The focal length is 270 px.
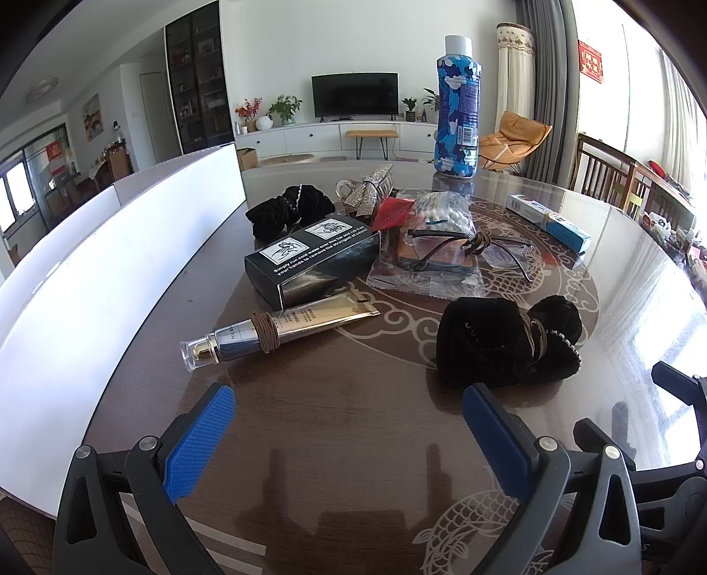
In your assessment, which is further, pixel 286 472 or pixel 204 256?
pixel 204 256

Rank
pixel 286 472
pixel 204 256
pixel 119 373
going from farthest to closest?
pixel 204 256 → pixel 119 373 → pixel 286 472

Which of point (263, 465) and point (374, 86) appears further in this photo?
point (374, 86)

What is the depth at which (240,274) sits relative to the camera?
24.9 centimetres

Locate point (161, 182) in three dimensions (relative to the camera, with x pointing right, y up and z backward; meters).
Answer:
(-0.184, 0.124, -0.205)

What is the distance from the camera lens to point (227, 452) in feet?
0.420

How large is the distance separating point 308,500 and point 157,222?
264mm

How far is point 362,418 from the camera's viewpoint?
0.470 feet

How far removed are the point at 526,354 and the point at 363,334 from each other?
109 millimetres

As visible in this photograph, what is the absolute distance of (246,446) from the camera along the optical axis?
5.17 inches

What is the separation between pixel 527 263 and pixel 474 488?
23.5 centimetres

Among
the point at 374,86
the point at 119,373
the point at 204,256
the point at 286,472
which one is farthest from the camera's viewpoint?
the point at 374,86

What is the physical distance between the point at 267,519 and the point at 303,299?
0.151 meters

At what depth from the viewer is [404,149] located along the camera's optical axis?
238.2 centimetres

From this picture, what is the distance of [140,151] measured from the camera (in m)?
2.858

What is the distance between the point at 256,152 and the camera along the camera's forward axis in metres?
2.591

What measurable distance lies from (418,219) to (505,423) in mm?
194

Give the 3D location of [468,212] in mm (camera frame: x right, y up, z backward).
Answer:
(114, 88, -226)

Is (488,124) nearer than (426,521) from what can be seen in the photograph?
No

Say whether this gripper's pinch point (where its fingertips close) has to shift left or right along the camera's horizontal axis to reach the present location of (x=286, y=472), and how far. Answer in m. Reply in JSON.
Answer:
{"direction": "left", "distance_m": 0.031}

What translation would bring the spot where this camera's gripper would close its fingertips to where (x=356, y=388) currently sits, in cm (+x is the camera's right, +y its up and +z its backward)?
(0.6, -1.4, -2.7)

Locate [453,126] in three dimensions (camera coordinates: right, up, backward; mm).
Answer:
(191, 321, -379)

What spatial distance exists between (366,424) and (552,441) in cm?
9.9

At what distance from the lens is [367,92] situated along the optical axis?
7.037 feet

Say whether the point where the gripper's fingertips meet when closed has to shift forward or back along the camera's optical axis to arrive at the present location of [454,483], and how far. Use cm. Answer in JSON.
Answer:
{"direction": "back", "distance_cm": 2.0}

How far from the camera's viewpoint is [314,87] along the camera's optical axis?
2146 millimetres

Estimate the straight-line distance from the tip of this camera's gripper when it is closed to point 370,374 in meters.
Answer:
0.038
